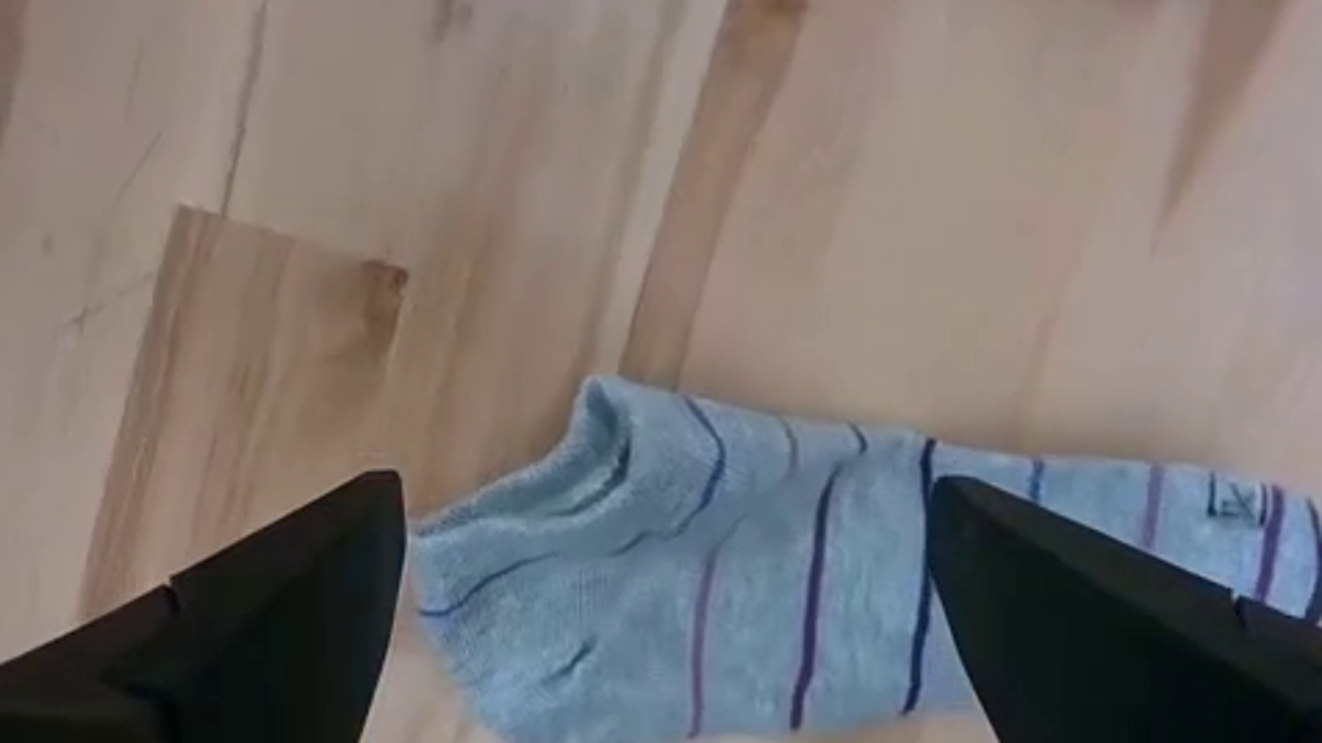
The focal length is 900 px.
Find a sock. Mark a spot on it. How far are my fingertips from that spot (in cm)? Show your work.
Where the fingertips would meet: at (662, 527), depth ≈ 11.0 cm
Sock: at (674, 583), depth ≈ 19.2 cm
Forward = object depth - fingertip depth = 19.2 - 11.0 = 8.2 cm
Right of the fingertips ≈ 1.0 cm
Down from the fingertips ≈ 2.7 cm
Straight-line distance = √(forward² + right² + down²) = √(8.2² + 1.0² + 2.7²) = 8.7 cm
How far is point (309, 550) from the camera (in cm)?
8.2
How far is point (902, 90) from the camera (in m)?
0.201
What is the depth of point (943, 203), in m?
0.206
